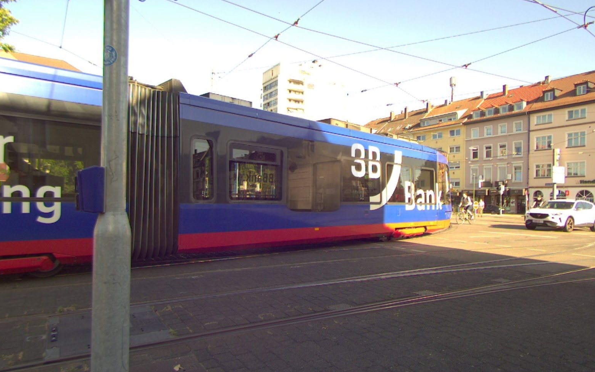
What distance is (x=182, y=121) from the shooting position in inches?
283

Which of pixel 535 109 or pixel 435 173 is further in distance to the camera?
pixel 535 109

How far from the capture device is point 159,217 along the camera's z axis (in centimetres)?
685

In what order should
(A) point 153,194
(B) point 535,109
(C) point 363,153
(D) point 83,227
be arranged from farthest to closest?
(B) point 535,109 → (C) point 363,153 → (A) point 153,194 → (D) point 83,227

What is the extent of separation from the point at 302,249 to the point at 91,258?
5.01 m

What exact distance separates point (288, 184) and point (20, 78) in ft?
18.1

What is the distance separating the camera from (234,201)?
25.8ft

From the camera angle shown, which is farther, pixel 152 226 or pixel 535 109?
pixel 535 109

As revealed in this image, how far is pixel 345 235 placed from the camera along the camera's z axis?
1081cm

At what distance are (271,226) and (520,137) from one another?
59836 mm

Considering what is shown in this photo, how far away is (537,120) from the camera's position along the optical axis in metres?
56.0

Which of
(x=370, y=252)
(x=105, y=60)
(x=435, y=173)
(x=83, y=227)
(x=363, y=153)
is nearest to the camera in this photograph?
(x=105, y=60)

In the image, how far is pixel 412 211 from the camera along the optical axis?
1316 cm

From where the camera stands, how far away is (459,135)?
2595 inches

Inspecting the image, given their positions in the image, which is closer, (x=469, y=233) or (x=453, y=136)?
(x=469, y=233)

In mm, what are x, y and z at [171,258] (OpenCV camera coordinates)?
(-2714, 1493, 7941)

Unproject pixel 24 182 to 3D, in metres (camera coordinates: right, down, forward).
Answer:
(-4.10, -0.05, 5.45)

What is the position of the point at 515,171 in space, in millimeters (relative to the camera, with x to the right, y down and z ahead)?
(32645, -2092, 58585)

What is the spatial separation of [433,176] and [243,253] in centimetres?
866

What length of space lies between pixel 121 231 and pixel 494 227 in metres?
16.8

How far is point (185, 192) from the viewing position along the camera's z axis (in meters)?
7.21

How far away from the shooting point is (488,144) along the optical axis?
61540 mm

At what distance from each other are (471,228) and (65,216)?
16.3 metres
